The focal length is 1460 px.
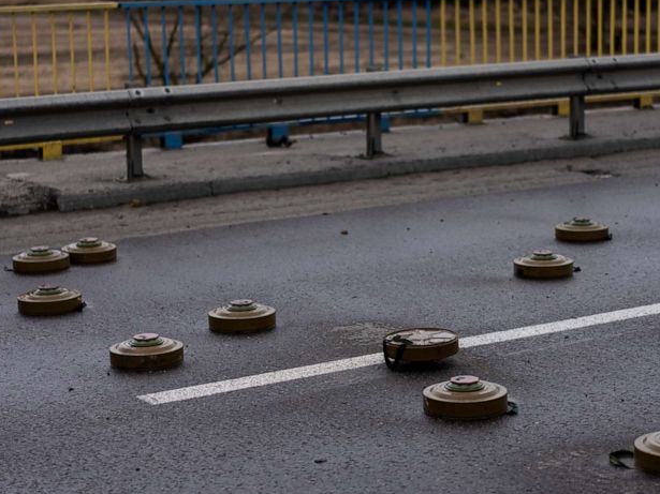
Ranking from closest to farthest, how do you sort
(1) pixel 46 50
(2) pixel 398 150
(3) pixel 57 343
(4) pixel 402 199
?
(3) pixel 57 343 < (4) pixel 402 199 < (2) pixel 398 150 < (1) pixel 46 50

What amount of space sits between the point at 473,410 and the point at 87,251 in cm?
362

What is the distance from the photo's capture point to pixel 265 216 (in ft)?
31.4

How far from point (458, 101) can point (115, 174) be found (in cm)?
288

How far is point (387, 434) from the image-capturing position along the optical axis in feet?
16.2

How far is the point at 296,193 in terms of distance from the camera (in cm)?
1051

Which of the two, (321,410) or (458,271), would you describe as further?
(458,271)

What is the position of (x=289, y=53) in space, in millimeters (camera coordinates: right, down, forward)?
(-749, -3567, 26737)

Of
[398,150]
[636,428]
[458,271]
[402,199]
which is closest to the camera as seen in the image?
[636,428]

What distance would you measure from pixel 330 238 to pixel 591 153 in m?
4.05

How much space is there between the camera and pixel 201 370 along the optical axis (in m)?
5.81

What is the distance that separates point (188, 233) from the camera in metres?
9.07

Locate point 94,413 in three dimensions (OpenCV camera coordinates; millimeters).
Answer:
(-847, 599, 5305)

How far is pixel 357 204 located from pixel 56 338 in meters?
3.84

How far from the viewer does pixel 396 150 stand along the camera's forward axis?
1195 cm

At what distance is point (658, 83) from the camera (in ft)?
42.1

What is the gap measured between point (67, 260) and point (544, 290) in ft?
8.67

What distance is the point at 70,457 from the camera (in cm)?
483

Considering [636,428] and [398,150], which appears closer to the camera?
[636,428]

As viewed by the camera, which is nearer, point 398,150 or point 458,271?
point 458,271

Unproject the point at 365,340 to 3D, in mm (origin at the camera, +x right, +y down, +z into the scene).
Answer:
(151, 398, 6238)

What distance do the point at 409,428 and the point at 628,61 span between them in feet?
26.7

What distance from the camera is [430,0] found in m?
14.4
